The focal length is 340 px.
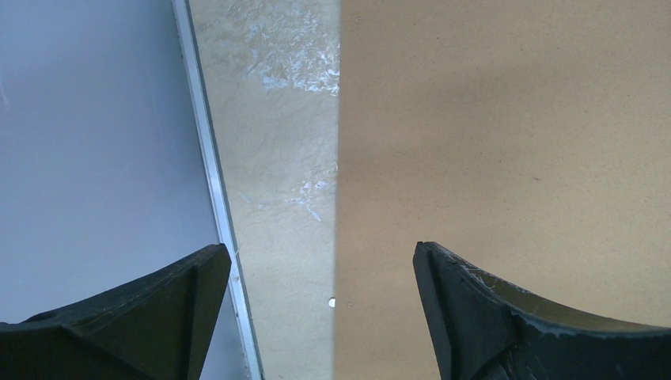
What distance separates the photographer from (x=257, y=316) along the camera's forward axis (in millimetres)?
310

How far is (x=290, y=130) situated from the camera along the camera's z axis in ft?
0.922

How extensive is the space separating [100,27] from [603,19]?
0.358 metres

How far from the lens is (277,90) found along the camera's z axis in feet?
0.913

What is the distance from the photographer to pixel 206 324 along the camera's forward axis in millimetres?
123

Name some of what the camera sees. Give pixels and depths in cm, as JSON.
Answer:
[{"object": "metal rail", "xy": [210, 158], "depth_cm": 31.3}, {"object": "hardboard sheet", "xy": [506, 142], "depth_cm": 25.4}]

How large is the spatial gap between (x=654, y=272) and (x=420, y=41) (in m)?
0.246

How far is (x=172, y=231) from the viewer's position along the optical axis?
299 mm

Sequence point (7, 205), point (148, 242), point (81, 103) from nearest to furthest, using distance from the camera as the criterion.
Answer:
point (7, 205) < point (81, 103) < point (148, 242)

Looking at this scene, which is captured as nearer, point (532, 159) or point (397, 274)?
point (532, 159)

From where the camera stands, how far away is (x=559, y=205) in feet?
0.835

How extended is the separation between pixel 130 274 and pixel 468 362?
0.250m

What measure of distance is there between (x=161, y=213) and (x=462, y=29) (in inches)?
11.13

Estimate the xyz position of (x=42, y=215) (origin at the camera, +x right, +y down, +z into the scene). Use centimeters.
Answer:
(-17.4, 1.3, 19.6)

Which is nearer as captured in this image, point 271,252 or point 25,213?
point 25,213

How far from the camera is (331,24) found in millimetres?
264

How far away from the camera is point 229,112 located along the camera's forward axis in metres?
0.288

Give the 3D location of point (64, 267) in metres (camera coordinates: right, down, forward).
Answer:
(-0.169, 0.045, 0.205)
